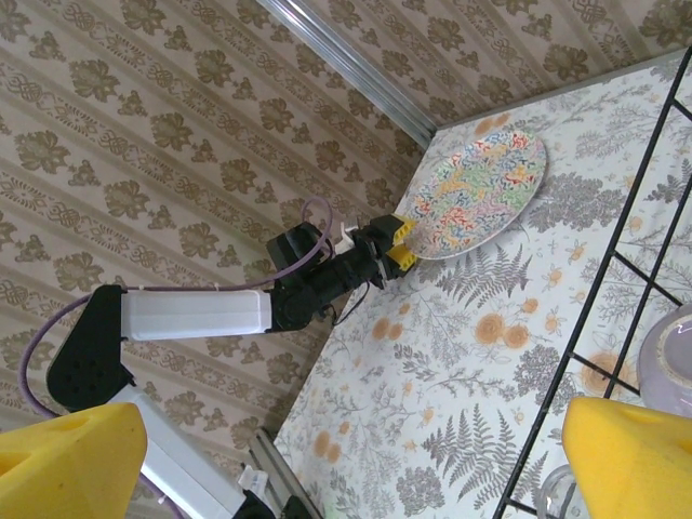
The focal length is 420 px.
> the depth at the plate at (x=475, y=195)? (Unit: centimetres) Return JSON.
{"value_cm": 66.7}
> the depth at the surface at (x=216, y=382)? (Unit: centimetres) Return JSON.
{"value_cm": 79.7}
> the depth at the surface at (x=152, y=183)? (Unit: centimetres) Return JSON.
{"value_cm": 72.6}
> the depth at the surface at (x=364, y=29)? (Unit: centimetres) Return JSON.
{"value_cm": 77.9}
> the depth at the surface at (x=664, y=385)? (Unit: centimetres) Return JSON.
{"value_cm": 26.7}
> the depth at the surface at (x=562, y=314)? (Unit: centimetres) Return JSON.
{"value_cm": 44.8}
